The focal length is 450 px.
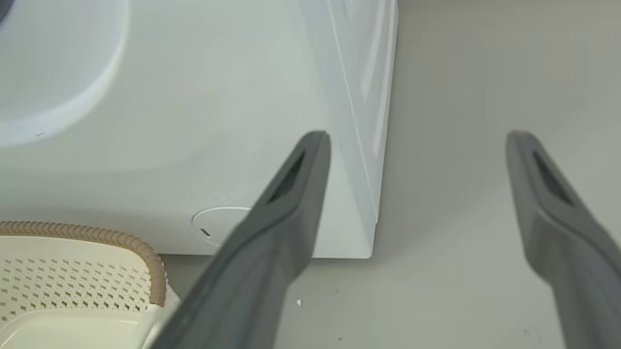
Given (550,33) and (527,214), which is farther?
(550,33)

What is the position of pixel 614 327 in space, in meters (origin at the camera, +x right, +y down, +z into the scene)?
(0.045, 0.024, 0.062)

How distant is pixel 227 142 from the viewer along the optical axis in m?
0.352

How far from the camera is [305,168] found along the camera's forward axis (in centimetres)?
9.6

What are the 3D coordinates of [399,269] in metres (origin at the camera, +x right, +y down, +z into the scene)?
(0.099, 0.107, 0.511)

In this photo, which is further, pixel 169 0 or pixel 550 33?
pixel 550 33

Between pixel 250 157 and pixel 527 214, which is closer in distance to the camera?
pixel 527 214

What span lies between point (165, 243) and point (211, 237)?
5.8 centimetres

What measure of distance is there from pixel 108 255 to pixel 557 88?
59.4 cm

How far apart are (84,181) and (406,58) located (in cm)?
48.8

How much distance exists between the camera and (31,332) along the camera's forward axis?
575 millimetres

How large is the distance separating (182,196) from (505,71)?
497 millimetres

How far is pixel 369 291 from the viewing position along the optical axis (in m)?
0.506

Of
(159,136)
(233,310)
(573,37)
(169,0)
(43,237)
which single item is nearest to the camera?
(233,310)

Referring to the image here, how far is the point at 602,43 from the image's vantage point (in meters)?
0.631

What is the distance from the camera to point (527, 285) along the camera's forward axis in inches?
18.13

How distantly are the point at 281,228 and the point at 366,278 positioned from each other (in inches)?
17.68

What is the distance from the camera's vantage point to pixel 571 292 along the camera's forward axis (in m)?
0.072

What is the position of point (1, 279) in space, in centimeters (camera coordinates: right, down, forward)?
(-31.4, 10.6, 54.4)

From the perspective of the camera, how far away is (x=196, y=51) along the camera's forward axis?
10.95 inches

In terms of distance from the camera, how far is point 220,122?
33.3 centimetres

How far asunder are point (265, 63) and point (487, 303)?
349 millimetres

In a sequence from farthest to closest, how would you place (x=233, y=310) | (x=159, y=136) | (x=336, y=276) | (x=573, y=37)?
1. (x=573, y=37)
2. (x=336, y=276)
3. (x=159, y=136)
4. (x=233, y=310)
